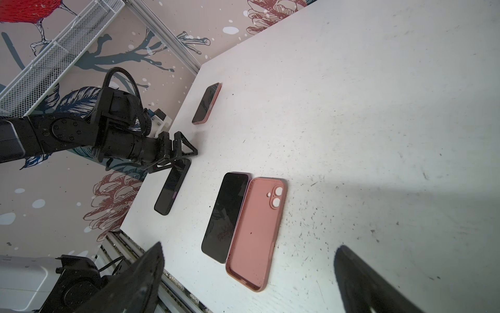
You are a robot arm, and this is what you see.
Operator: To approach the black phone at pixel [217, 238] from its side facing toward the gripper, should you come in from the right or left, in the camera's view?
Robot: Right.
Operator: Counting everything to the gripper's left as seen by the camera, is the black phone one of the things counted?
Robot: Yes.
